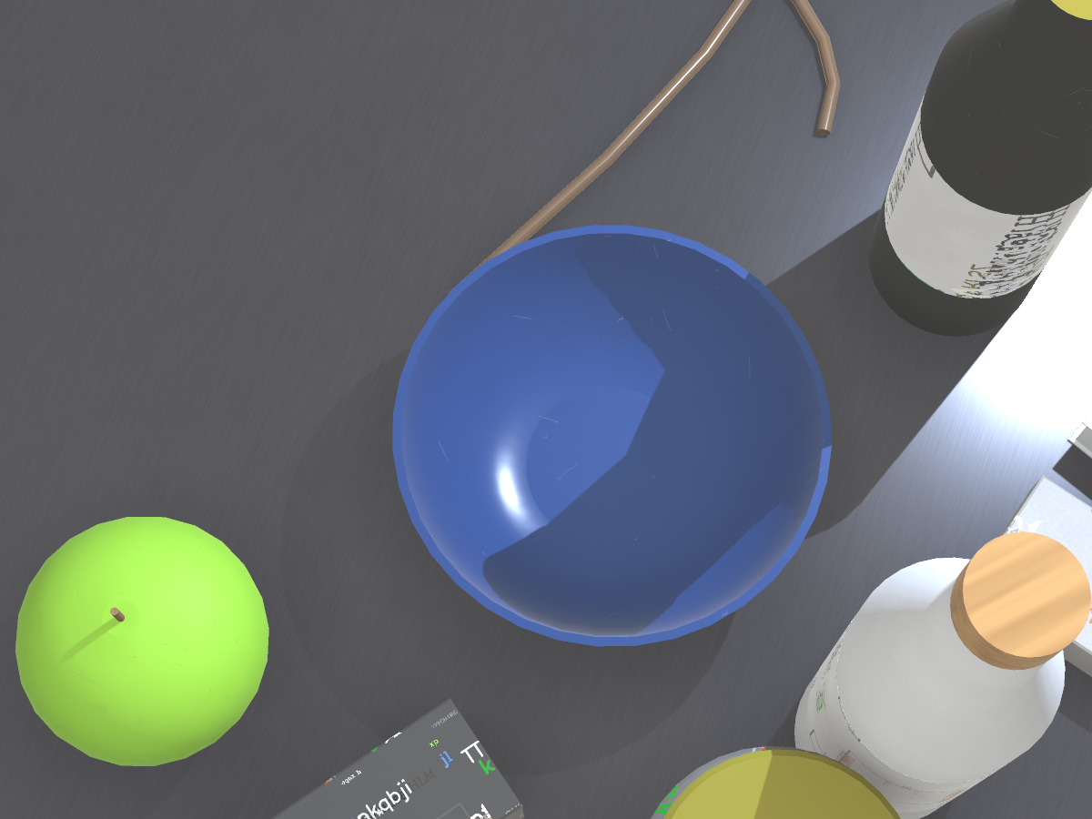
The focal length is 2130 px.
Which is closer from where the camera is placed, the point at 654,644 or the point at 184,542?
the point at 184,542

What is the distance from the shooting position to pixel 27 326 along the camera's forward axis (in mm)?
765

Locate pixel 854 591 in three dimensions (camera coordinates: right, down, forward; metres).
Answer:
(0.106, 0.063, 0.735)

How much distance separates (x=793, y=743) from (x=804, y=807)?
11.6cm

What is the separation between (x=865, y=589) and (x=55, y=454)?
0.29 meters

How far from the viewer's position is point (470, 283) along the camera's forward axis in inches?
28.23

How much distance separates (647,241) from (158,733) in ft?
0.75

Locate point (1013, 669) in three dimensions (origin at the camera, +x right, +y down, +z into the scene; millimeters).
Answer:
(112, 62, 511)

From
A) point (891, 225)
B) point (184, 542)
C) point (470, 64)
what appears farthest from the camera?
point (470, 64)

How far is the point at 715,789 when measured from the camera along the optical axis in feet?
1.99

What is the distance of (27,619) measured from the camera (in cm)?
67.2

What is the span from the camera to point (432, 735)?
27.03 inches

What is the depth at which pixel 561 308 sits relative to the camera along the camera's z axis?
0.74 metres

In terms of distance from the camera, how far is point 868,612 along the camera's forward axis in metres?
0.59

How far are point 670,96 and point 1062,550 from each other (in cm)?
32.8

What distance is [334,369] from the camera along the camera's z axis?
0.76 meters

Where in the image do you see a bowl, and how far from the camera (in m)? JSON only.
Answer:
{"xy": [611, 435], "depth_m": 0.748}

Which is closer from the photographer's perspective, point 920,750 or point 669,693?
point 920,750
